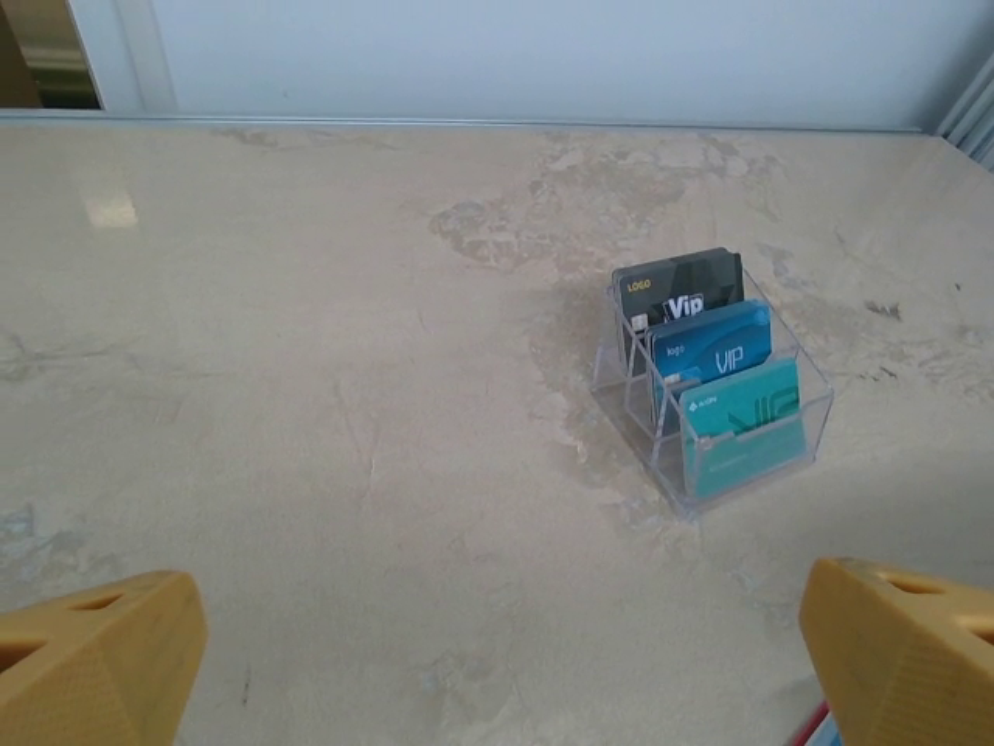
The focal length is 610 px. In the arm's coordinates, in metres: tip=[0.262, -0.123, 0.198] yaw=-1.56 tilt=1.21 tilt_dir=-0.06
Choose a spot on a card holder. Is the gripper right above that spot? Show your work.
Card holder: pixel (699, 467)
Going straight down, the gripper lands: below the picture
Error right in the picture ≈ 0.132 m
Error up in the picture ≈ 0.138 m
Picture right, in the arm's axes = (cos(yaw), sin(yaw)) = (cos(-1.56), sin(-1.56)) = (0.011, -1.000)
Picture up, in the arm's axes = (-sin(yaw), cos(yaw)) = (1.000, 0.011)
Move = error right × picture right + error up × picture up = 0.132 × (0.011, -1.000) + 0.138 × (1.000, 0.011) = (0.139, -0.130) m
New position = tip + move = (0.262, -0.123) + (0.139, -0.130) = (0.401, -0.253) m
Length of the move = √(0.139² + (-0.130)²) = 0.190 m
Lined up (within 0.02 m)? 0.190 ≥ 0.02, so no
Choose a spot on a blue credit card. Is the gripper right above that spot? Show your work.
Blue credit card: pixel (733, 412)
Going straight down, the gripper lands: below the picture
Error right in the picture ≈ 0.155 m
Error up in the picture ≈ 0.167 m
Picture right, in the arm's axes = (cos(yaw), sin(yaw)) = (cos(-1.56), sin(-1.56)) = (0.011, -1.000)
Picture up, in the arm's axes = (-sin(yaw), cos(yaw)) = (1.000, 0.011)
Move = error right × picture right + error up × picture up = 0.155 × (0.011, -1.000) + 0.167 × (1.000, 0.011) = (0.169, -0.153) m
New position = tip + move = (0.262, -0.123) + (0.169, -0.153) = (0.431, -0.276) m
Length of the move = √(0.169² + (-0.153)²) = 0.228 m
Lined up (within 0.02 m)? 0.228 ≥ 0.02, so no
